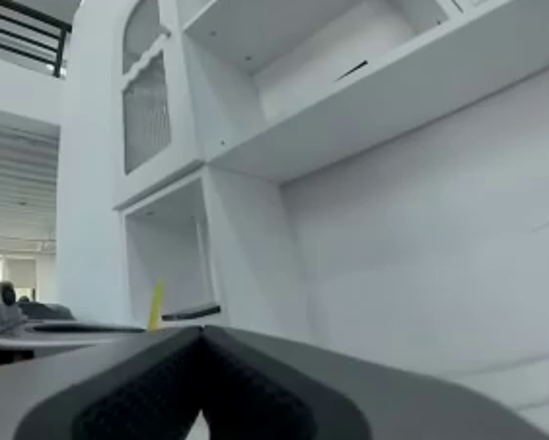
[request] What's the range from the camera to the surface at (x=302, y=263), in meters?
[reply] 0.593 m
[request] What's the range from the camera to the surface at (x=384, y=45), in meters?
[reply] 0.509 m
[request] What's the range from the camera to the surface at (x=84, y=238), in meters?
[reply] 1.185 m
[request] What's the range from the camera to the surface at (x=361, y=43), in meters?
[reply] 0.536 m
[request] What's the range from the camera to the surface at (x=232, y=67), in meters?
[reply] 0.608 m
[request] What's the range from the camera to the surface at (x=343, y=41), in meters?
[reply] 0.555 m
